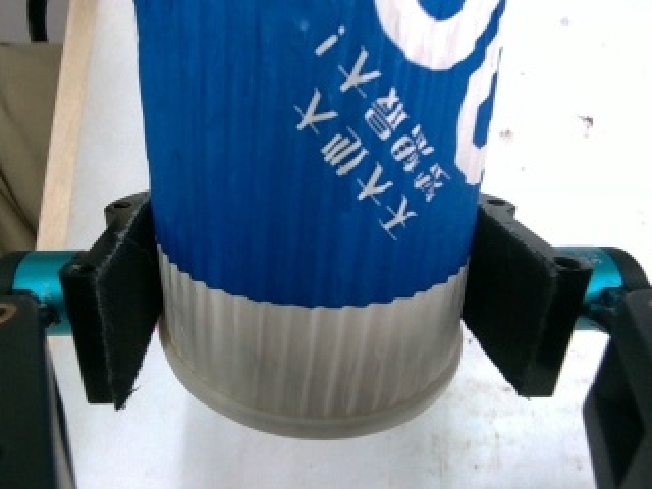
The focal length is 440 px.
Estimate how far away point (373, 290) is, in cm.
7.6
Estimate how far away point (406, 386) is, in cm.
8.6
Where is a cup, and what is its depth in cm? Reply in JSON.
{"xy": [306, 153], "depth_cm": 6.6}
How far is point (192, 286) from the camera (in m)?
0.083
